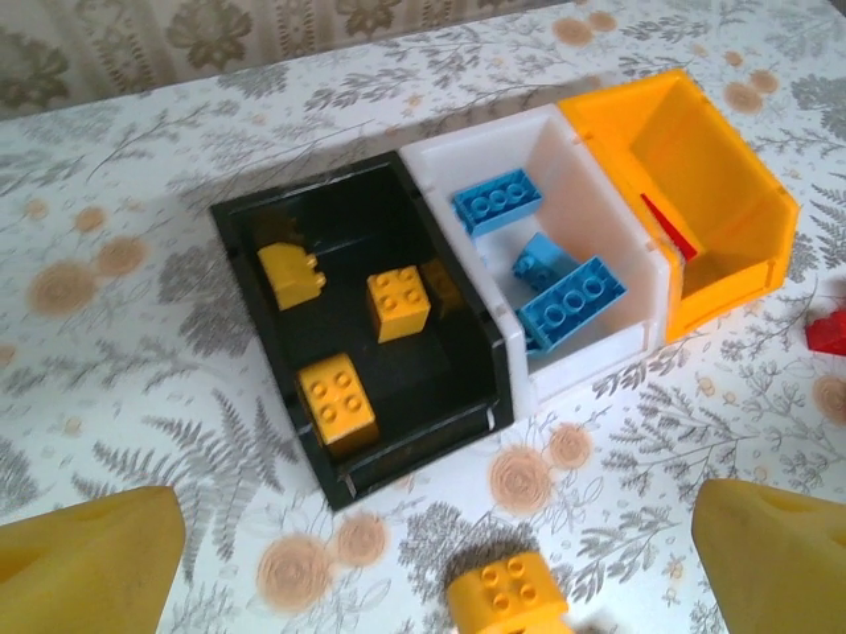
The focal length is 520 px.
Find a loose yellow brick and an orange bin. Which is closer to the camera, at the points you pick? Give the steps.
Loose yellow brick: at (509, 595), depth: about 27.9 cm
Orange bin: at (740, 251), depth: about 39.3 cm
Compare the depths: 27.9 < 39.3
Answer: loose yellow brick
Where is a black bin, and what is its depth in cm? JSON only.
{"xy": [423, 452], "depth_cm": 29.6}
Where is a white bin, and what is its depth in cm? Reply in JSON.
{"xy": [595, 178], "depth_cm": 33.8}
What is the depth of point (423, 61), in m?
0.47
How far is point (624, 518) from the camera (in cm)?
33.1
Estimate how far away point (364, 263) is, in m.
0.37
